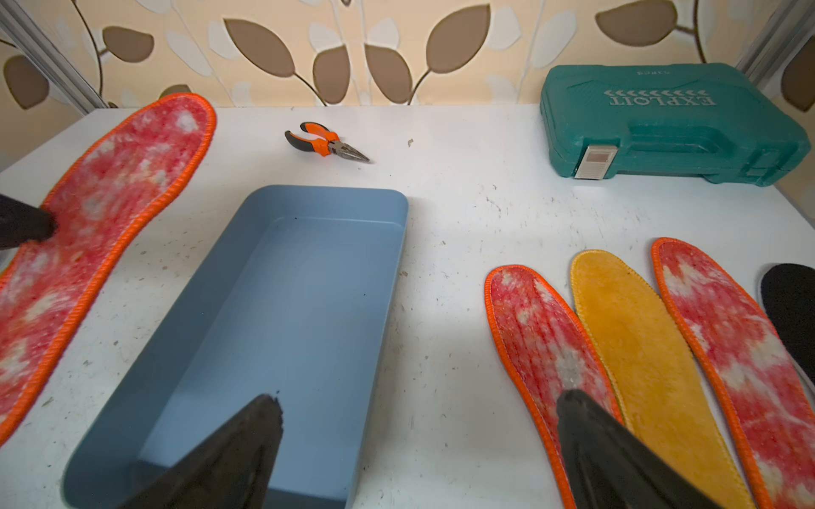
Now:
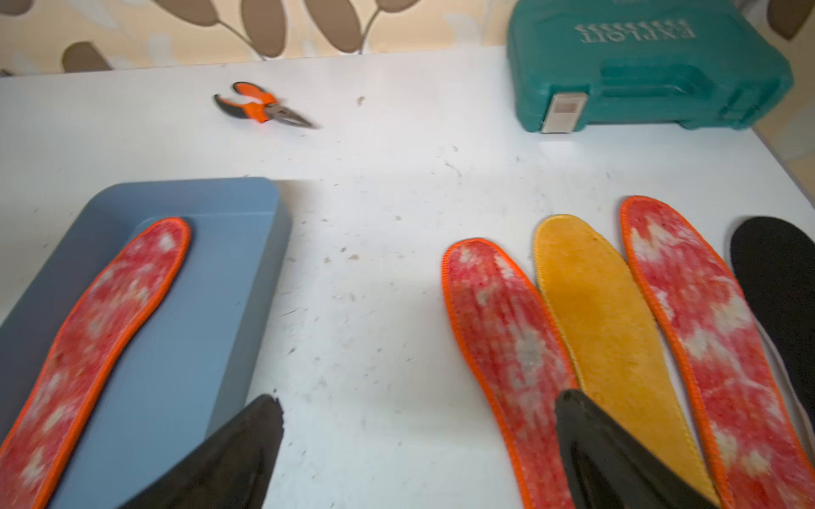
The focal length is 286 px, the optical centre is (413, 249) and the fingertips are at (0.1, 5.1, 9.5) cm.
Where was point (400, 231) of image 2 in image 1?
[446, 254]
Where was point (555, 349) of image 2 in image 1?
[594, 368]
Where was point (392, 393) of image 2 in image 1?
[439, 398]
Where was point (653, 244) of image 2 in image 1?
[685, 282]
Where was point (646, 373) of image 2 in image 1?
[684, 399]
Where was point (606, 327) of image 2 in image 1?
[643, 353]
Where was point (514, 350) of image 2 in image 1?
[555, 367]
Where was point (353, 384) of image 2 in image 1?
[402, 386]
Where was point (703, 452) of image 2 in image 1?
[748, 482]
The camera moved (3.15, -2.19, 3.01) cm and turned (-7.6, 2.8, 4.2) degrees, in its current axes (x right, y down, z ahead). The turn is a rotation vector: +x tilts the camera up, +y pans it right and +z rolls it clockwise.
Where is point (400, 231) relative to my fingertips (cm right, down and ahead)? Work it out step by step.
In image 1: (446, 254)
Lens distortion: small
Without the rotation = (446, 254) rotated by (7.6, -2.8, -4.2) degrees = (431, 214)
Shift in x = 431 - 400 = 31 px
Pixels from centre = 431 - 413 = 18 px
Depth = (focal length * move right - pixels from centre * move ahead) / shift = (286 * 3.15 - 18 * 3.01) / 31 = (900.9 - 54.18) / 31 = 846.72 / 31 = 27.3 cm
Right of the camera = (x - centre x) * depth / focal length = (400 - 413) * 27.3 / 286 = -1.2 cm
Down from the camera = (y - centre y) * depth / focal length = (231 - 249) * 27.3 / 286 = -1.7 cm
Offset = (right, down, depth) - fingertips = (-1.2, -1.7, 27.3) - (0.1, 5.1, 9.5) = (-1.3, -6.8, 17.8) cm
Would closing now pinch that exact spot? no
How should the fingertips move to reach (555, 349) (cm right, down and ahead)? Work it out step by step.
In image 1: (594, 368)
Lens distortion: small
Without the rotation = (594, 368) rotated by (7.6, -2.8, -4.2) degrees = (574, 311)
Shift in y = 311 - 349 = -38 px
Pixels from centre = 311 - 249 = 62 px
Depth = (focal length * move down - pixels from centre * move ahead) / shift = (286 * (-2.19) - 62 * 3.01) / (-38) = (-626.34 - 186.62) / (-38) = -812.96 / (-38) = 21.4 cm
Right of the camera: about 10.6 cm
Down from the camera: about 7.0 cm
Offset = (right, down, depth) - fingertips = (10.6, 7.0, 21.4) - (0.1, 5.1, 9.5) = (10.5, 1.9, 11.9) cm
Would closing now pinch that exact spot? no
